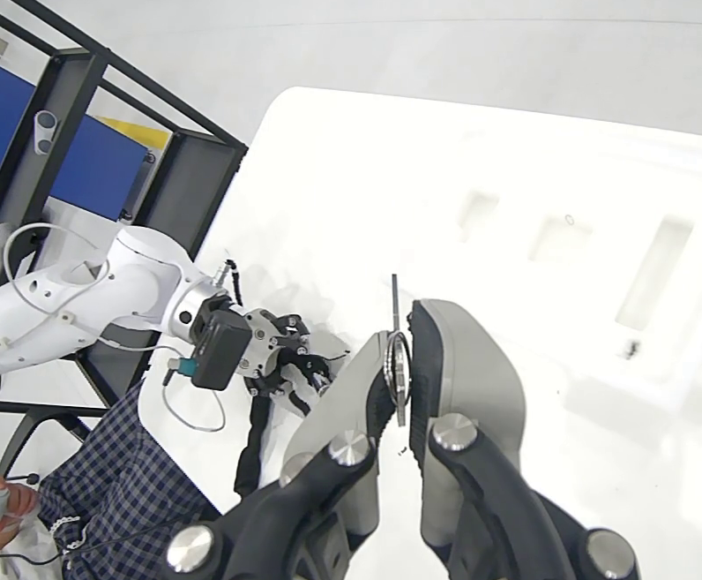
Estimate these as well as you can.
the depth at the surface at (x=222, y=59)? 2.16 m
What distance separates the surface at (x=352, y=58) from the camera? 1.62 m
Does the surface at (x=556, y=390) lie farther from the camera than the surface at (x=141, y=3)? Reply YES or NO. NO
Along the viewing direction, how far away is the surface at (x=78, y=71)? 0.97 m
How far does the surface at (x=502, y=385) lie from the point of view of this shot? 0.09 m
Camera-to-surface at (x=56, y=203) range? 3.05 m
